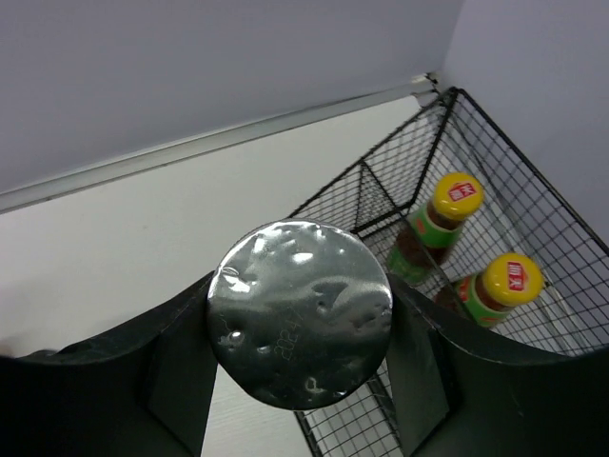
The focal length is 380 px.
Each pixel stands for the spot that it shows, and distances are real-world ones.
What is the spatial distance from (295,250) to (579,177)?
41.5 cm

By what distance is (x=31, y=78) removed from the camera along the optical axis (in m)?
0.425

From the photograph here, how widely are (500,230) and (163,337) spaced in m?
0.499

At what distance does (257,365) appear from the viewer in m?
0.109

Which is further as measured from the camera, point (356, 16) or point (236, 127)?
point (236, 127)

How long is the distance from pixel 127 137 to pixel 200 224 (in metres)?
0.181

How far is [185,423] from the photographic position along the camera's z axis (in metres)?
0.098

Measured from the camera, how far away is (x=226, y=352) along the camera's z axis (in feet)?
0.360

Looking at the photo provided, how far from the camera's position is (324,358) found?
0.355 ft

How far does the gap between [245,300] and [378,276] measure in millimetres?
40

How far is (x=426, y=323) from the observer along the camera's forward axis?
91 millimetres

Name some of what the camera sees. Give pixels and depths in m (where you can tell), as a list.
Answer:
- silver-lidded shaker [300,308]: 0.109 m
- black wire basket [533,204]

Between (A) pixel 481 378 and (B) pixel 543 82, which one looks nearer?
(A) pixel 481 378

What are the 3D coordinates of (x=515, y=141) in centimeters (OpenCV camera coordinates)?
(27.3, -10.9, 47.4)

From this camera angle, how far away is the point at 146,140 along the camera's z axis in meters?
0.571

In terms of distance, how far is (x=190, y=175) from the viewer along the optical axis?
0.552m

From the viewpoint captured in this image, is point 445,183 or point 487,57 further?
point 487,57

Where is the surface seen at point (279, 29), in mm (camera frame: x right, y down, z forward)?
(-27, -241, 454)
